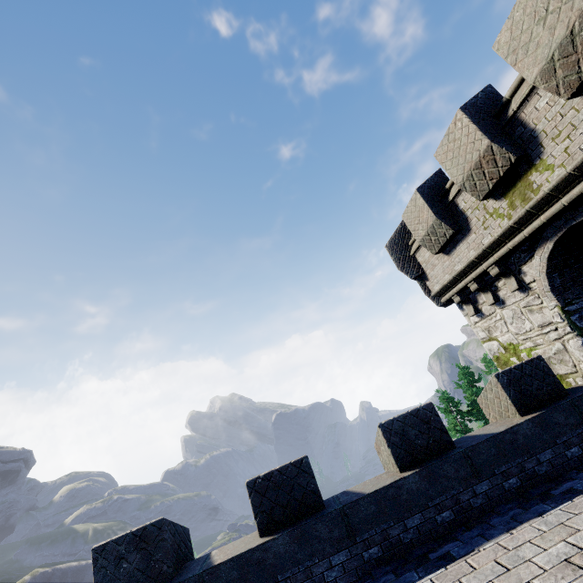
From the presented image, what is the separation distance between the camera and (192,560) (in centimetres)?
584

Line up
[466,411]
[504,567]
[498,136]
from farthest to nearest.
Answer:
1. [466,411]
2. [498,136]
3. [504,567]

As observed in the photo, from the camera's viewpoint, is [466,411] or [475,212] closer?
[475,212]

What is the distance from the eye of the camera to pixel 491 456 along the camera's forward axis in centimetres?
581

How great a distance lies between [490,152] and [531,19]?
7.09 ft

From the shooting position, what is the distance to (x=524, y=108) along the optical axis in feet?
19.4

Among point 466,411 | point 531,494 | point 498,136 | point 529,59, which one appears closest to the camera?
point 529,59

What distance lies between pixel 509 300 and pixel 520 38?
6053 millimetres

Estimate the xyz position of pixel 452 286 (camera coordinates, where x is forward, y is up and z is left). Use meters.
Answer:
(9.81, 0.17, -5.41)

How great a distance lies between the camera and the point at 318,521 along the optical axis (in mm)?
5379

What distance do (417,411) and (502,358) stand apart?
16.0ft

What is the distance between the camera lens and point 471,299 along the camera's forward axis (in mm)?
9695

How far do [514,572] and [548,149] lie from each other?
689 cm

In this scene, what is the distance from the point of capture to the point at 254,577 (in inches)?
199

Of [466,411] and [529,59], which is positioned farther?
[466,411]

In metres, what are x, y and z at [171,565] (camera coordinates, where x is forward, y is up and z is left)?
(5.37, -5.04, 2.21)

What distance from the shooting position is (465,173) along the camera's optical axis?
23.4ft

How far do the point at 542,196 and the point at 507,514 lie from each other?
613 centimetres

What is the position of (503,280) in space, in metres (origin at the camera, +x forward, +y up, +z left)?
(8.27, 0.32, -6.01)

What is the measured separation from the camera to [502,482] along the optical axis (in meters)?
5.64

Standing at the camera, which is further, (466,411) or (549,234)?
(466,411)

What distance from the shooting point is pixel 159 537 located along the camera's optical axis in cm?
550

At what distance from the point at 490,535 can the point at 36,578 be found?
403 ft
